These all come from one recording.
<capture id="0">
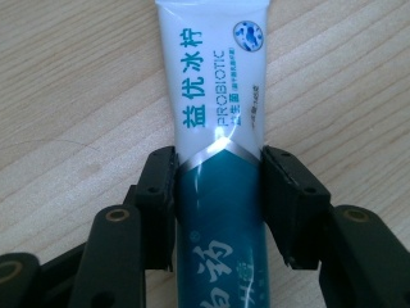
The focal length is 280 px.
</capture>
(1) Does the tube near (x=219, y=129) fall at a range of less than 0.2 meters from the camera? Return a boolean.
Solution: True
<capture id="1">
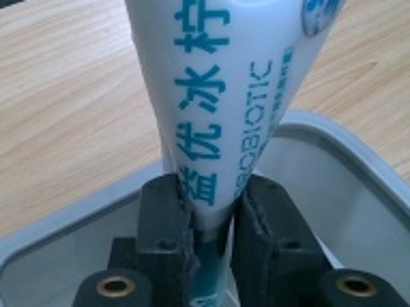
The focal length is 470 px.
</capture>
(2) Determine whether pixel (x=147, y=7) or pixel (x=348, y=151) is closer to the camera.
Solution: pixel (x=147, y=7)
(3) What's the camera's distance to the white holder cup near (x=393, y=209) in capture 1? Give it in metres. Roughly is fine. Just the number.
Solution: 0.14
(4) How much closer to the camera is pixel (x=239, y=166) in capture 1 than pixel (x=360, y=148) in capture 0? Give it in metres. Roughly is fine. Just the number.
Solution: 0.04
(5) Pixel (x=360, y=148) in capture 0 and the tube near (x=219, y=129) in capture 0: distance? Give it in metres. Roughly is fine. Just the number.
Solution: 0.07
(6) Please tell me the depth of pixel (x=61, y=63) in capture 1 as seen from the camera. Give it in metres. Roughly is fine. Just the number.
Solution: 0.31
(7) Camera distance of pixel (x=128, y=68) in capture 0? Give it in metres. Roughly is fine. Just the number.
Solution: 0.11
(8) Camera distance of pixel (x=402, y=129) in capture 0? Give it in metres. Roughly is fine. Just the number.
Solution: 0.12
